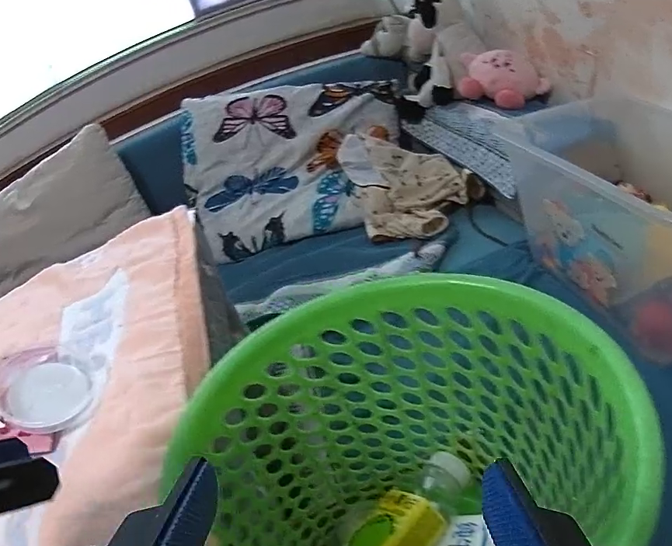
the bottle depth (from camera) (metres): 0.38
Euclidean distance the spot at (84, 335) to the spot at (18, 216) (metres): 1.00
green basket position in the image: (616, 385)
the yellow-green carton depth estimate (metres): 0.32
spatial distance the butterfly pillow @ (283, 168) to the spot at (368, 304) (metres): 0.94
